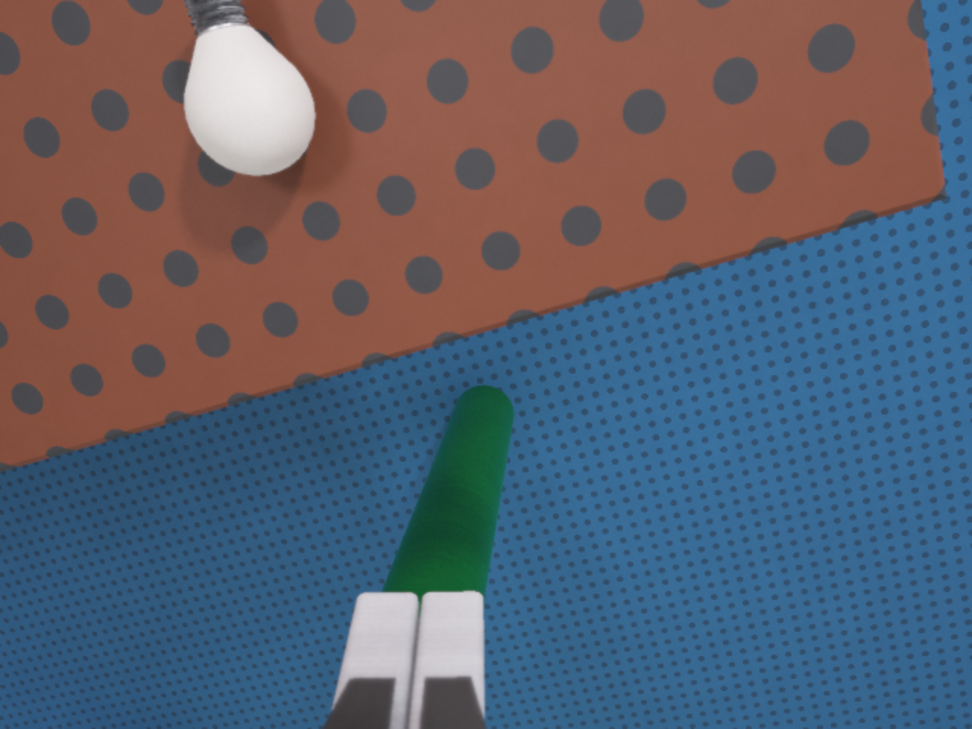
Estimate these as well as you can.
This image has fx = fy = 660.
sideways and up-down end effector shift to the bulb: left 4.4cm, up 7.8cm
pixel (547, 94) fingertip range: 13.3cm
lens-to-bulb distance: 15.4cm
distance from fingertips to pixel (324, 114): 13.6cm
required lateral move for pixel (348, 72): left
pixel (348, 72) vertical offset from gripper line, gripper frame: up 8.2cm
